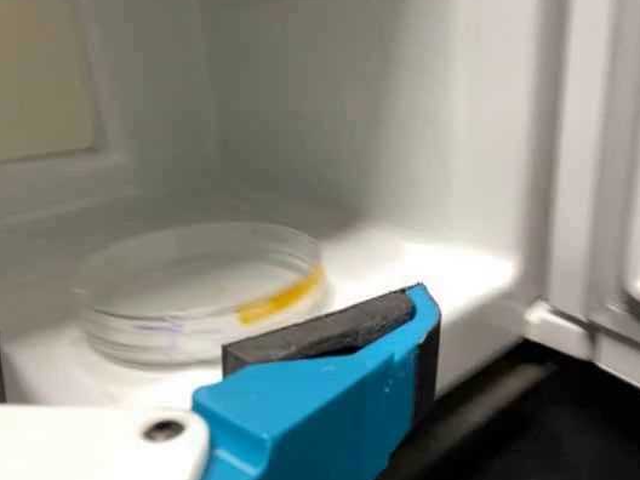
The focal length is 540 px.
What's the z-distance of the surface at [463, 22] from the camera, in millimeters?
218 mm

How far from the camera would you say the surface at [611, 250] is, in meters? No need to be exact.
0.20 m

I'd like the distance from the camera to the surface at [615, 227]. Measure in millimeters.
198 mm

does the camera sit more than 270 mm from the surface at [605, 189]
No

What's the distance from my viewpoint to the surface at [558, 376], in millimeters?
250 mm

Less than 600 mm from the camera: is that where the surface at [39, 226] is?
Yes

